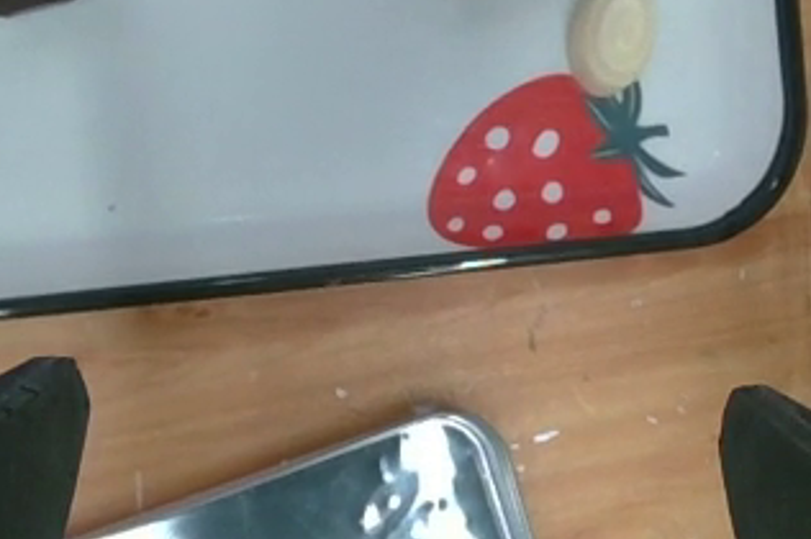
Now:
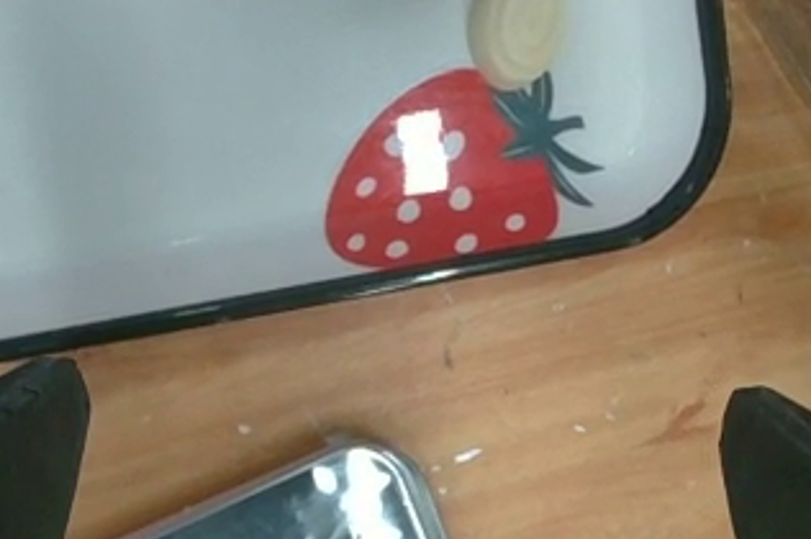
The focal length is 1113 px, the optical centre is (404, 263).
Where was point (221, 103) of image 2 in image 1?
[341, 90]
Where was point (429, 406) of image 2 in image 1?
[513, 386]
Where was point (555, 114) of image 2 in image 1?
[643, 121]
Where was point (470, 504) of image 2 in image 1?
[547, 483]
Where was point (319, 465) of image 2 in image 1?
[406, 433]
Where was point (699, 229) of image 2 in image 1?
[772, 239]
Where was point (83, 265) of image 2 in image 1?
[208, 227]
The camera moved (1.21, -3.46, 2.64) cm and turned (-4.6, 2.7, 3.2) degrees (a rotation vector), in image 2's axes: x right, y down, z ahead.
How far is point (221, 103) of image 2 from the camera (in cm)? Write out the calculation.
Same point in image 1: (341, 90)
Lens distortion: small
Corrected for the turn = (341, 90) rotated by (4.6, -2.7, -3.2) degrees = (274, 2)
Shift in y = 2 - 103 = -101 px
Pixels from centre = 2 - 263 = -261 px
Depth = (focal length * move down - pixels from centre * move ahead) / shift = (1113 * (-3.46) - (-261) * 2.64) / (-101) = (-3850.98 - (-689.04)) / (-101) = -3161.94 / (-101) = 31.3 cm
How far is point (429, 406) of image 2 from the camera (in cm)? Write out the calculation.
Same point in image 1: (513, 386)
Lens distortion: small
Corrected for the turn = (513, 386) rotated by (4.6, -2.7, -3.2) degrees = (464, 291)
Shift in y = 291 - 406 = -115 px
Pixels from centre = 291 - 263 = 28 px
Depth = (focal length * move down - pixels from centre * move ahead) / shift = (1113 * (-3.46) - 28 * 2.64) / (-115) = (-3850.98 - 73.92) / (-115) = -3924.9 / (-115) = 34.1 cm
